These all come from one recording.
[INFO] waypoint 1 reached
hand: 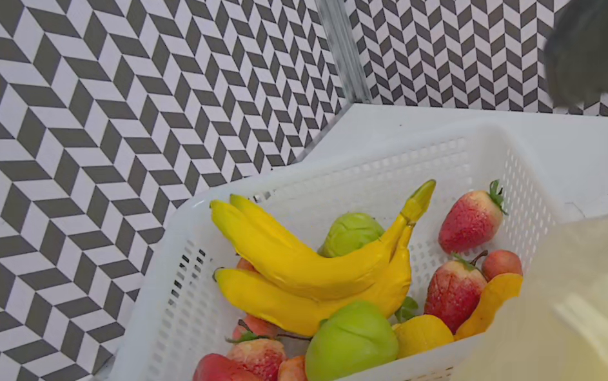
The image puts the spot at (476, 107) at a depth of 715 mm.
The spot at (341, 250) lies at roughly 428 mm from the camera.
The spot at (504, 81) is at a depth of 659 mm.
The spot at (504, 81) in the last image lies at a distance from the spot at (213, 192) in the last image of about 468 mm.
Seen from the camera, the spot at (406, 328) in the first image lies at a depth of 331 mm.
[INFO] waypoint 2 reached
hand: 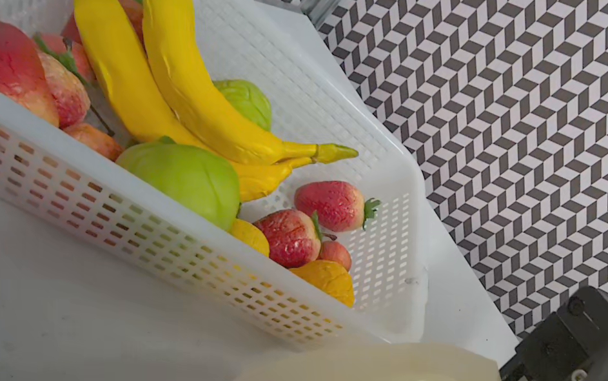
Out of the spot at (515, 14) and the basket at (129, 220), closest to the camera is the basket at (129, 220).
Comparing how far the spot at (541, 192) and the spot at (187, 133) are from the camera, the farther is the spot at (541, 192).
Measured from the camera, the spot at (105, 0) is 395 mm away.
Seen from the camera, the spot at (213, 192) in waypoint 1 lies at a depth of 491 mm.
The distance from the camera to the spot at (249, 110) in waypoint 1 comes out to 679 mm.
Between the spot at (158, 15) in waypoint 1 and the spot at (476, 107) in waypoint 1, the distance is 456 mm.
